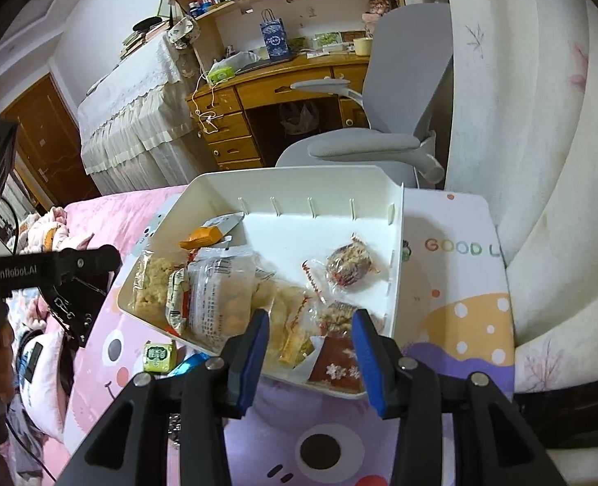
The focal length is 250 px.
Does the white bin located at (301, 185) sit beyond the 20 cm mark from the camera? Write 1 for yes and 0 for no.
1
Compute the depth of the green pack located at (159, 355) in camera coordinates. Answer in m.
0.266
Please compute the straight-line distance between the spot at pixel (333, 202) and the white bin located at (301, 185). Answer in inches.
1.9
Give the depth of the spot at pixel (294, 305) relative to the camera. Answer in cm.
25.3
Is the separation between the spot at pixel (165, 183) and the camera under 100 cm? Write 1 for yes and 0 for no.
0
